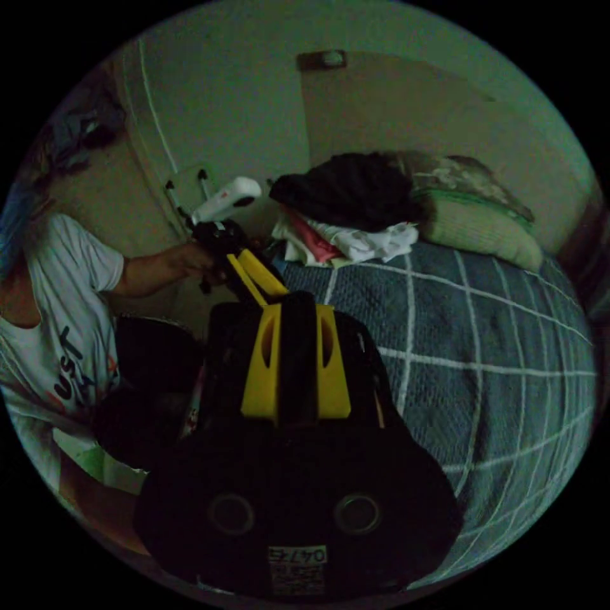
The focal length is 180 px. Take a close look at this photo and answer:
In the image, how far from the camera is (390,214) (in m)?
0.422

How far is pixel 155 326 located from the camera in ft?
1.167

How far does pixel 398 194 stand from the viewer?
1.362 ft
